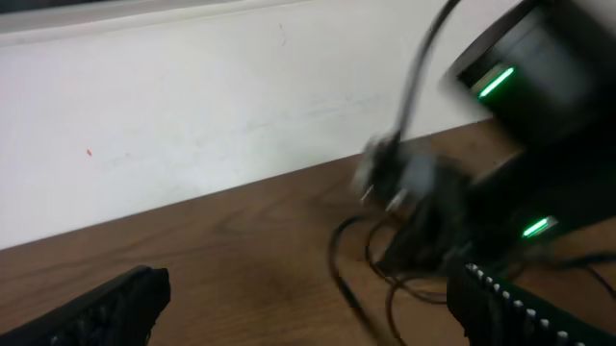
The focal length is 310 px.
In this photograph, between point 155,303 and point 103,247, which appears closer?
point 155,303

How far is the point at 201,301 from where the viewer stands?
510 millimetres

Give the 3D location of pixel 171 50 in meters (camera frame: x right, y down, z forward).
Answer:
(-0.213, -0.189, 0.478)

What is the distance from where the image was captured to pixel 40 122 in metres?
0.481

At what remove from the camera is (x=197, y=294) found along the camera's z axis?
0.518 m

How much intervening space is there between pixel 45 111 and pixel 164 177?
212mm

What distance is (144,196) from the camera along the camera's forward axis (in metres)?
0.634

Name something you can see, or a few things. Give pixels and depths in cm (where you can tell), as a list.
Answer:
- white wall [192,114]: 55.6 cm
- black cord [345,285]

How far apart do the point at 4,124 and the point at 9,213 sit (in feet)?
0.634

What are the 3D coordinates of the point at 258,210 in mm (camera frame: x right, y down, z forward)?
(-107, 76, 647)

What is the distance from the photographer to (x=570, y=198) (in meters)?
0.176

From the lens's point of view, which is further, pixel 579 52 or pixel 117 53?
pixel 117 53

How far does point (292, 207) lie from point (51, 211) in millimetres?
457

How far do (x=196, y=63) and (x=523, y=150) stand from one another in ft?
1.554

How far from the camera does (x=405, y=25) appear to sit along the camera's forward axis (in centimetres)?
58.1

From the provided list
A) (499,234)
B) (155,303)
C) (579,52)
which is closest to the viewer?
(155,303)

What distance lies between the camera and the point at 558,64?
0.490 ft

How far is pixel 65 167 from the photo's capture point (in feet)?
1.774
